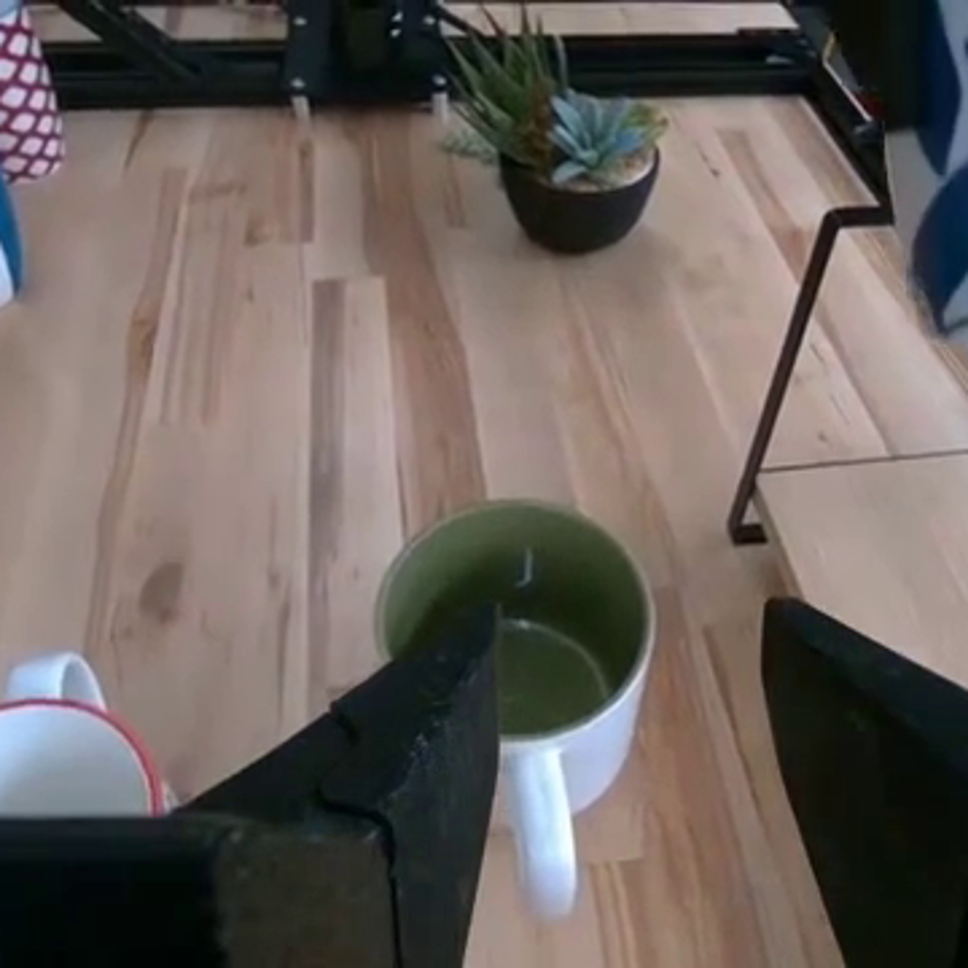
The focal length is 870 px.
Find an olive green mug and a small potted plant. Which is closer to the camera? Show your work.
Olive green mug: at (520, 555), depth: about 34.3 cm
Small potted plant: at (568, 143), depth: about 50.1 cm
Depths: 34.3 < 50.1
Closer: olive green mug
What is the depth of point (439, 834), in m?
0.072
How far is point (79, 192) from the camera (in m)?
0.584
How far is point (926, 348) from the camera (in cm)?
54.1
